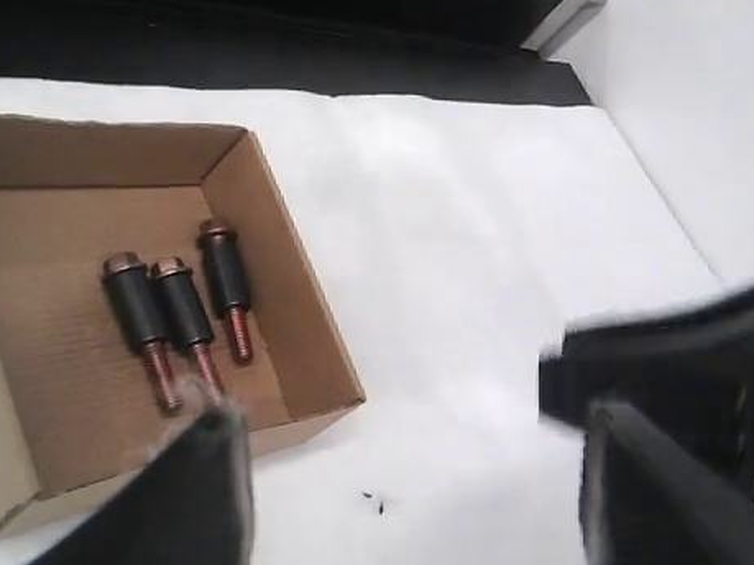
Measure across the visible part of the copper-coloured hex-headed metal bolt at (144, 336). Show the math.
True size ≈ 7.5 cm
Edges: (116, 253), (171, 413)
Size in the image = √((171 − 116)² + (413 − 253)²) = 169 px
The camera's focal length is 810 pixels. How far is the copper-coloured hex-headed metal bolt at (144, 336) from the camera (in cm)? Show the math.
Distance = focal length × true size / size in the image = 810 × 7.5 / 169 = 35.9 cm
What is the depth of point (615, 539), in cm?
8.9
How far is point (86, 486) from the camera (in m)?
0.275
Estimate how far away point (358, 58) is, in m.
0.588
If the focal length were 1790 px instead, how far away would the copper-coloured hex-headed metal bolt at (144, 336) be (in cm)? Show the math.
Distance = focal length × true size / size in the image = 1790 × 7.5 / 169 = 79.4 cm
